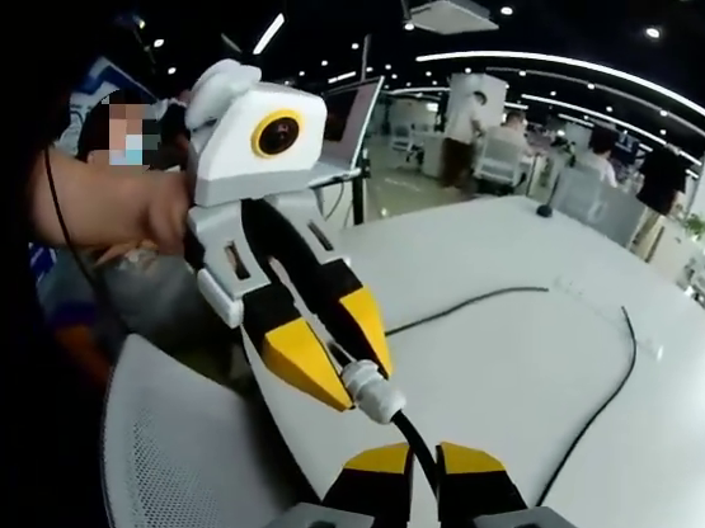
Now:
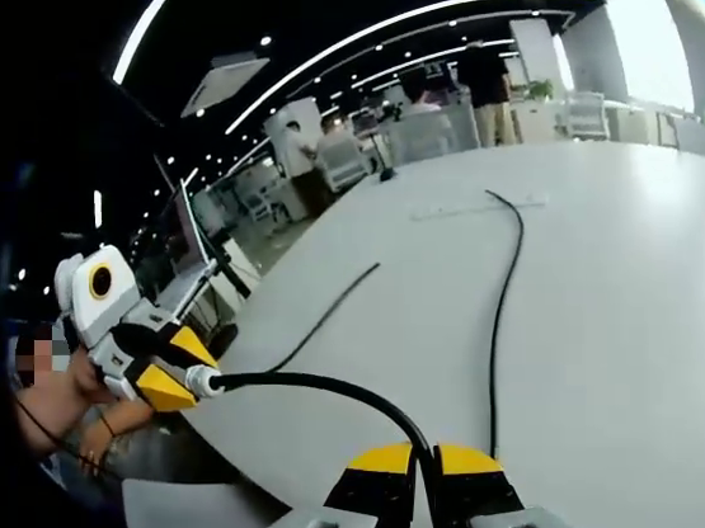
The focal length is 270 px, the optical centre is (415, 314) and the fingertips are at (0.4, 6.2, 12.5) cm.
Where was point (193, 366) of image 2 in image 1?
[367, 363]
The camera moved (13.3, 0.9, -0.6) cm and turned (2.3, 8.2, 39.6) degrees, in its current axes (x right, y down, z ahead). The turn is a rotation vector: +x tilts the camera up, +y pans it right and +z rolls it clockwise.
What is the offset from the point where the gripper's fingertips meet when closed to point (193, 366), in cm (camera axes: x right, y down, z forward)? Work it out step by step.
Match in image 1: (367, 363)
Lens distortion: too large to triangulate
Depth ≈ 14.0 cm
Right of the camera ≈ -15.6 cm
Down from the camera ≈ 3.7 cm
From the fingertips = (right, down, depth) - fingertips = (-15.6, 3.7, 14.0) - (0.4, 6.2, 12.5) = (-16.0, -2.5, 1.5) cm
Between the fingers? no
